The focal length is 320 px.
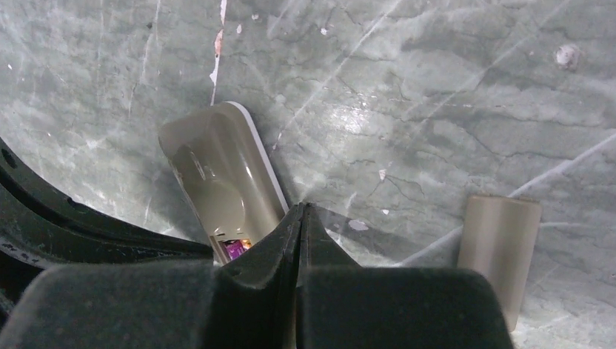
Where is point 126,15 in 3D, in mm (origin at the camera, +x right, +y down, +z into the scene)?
(-84, -74, 148)

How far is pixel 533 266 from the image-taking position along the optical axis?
11.9 cm

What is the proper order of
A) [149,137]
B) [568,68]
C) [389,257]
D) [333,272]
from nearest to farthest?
[333,272]
[568,68]
[389,257]
[149,137]

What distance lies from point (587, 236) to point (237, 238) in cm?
13.7

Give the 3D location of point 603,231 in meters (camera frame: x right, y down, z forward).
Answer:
(0.099, 0.019, 0.105)

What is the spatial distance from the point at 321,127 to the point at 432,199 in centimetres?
5.3

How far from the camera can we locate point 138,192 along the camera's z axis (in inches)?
7.98

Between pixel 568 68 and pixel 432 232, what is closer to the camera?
pixel 568 68

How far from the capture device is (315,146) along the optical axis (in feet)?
0.45

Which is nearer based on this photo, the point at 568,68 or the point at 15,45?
the point at 568,68

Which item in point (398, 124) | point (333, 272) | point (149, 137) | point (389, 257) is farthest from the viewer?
point (149, 137)

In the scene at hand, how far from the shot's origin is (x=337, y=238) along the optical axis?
152mm

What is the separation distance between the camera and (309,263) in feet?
0.27

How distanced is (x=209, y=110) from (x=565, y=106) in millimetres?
125

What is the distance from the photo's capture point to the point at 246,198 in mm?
140

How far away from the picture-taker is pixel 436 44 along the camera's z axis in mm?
102

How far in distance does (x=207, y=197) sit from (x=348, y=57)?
85 mm

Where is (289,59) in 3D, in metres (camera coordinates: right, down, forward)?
(-0.007, -0.045, 0.125)

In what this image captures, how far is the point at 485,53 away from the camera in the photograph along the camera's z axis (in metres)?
0.10

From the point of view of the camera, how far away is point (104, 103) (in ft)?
0.59

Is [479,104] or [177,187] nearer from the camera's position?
[479,104]

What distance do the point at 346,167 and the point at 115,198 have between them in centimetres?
16.8

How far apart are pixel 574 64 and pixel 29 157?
323 mm
